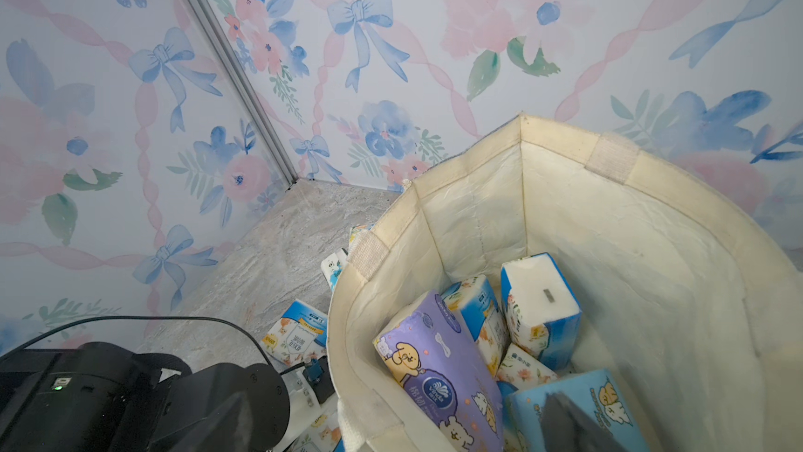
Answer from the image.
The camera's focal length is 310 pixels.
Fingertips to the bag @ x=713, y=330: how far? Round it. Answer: 26 cm
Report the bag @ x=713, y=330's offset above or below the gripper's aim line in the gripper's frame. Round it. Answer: down: 7 cm
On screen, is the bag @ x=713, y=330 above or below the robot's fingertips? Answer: above
